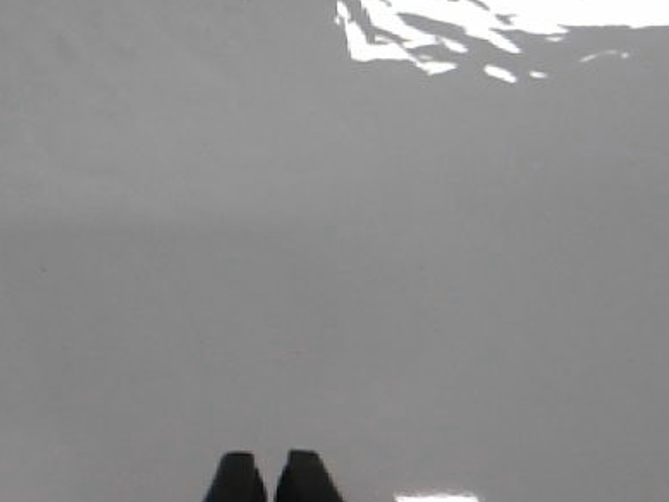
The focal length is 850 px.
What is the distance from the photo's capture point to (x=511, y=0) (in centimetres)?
17.5

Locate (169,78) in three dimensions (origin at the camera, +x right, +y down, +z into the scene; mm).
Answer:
(-34, -35, 171)

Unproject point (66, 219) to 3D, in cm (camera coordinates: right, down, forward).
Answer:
(-5.3, -0.6, 16.5)

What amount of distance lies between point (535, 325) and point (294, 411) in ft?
0.160

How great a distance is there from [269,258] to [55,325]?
0.044m

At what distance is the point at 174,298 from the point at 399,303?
0.044 metres

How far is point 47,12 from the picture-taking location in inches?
6.78

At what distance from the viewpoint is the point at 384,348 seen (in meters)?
0.164

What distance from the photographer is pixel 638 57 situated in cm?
17.3

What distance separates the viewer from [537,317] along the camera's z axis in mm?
165

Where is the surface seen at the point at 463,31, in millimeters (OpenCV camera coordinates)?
(26, -44, 174)

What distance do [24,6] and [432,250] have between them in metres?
0.097

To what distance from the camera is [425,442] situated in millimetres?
161

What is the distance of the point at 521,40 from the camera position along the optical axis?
174mm

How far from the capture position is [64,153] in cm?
16.7

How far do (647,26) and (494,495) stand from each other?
0.315 ft

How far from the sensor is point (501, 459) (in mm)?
161

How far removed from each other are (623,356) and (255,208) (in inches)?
2.96
